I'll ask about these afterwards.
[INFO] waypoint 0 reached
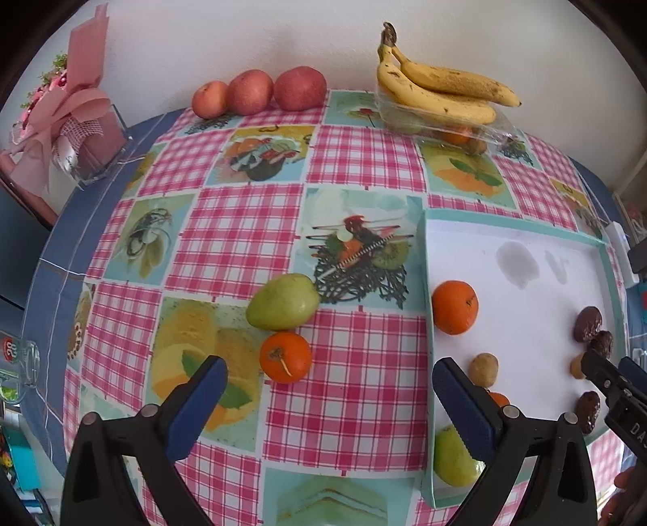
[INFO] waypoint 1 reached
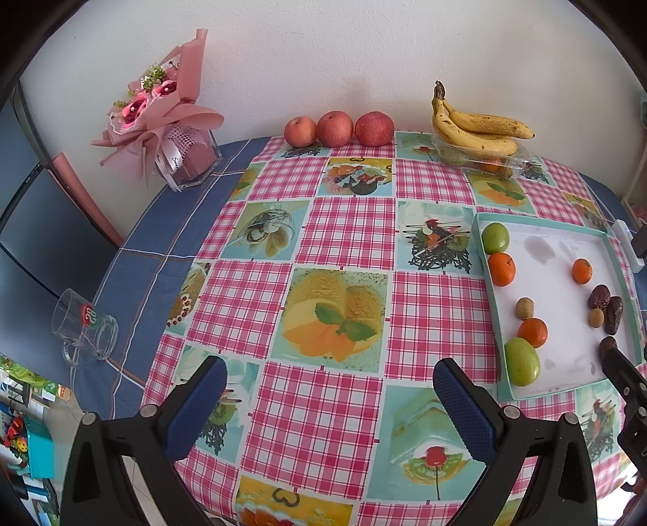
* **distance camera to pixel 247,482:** 17.9 centimetres
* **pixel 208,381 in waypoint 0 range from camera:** 8.6 centimetres
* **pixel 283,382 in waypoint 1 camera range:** 23.6 centimetres
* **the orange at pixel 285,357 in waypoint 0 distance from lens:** 14.9 centimetres
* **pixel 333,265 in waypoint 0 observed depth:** 20.5 centimetres
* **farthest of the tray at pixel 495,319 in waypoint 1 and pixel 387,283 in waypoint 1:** pixel 387,283 in waypoint 1
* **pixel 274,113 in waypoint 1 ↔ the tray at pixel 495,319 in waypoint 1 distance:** 59.9 centimetres
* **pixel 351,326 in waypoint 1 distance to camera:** 25.7 centimetres
